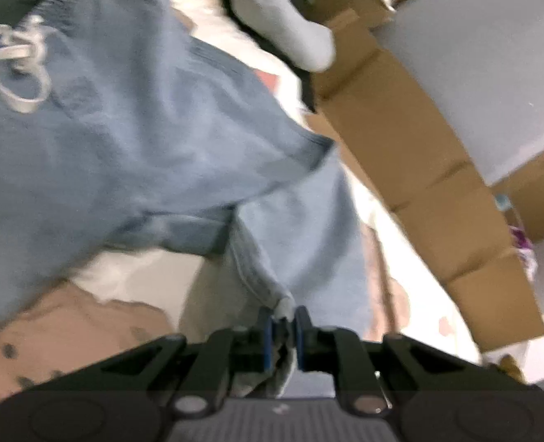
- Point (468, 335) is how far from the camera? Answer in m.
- About 0.567 m
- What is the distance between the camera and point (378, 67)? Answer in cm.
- About 53.4 cm
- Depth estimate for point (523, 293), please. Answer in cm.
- About 46.4 cm
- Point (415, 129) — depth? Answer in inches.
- About 21.4 in
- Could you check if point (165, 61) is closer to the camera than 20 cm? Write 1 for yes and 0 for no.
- 0
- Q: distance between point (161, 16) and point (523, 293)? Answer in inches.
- About 31.1 in
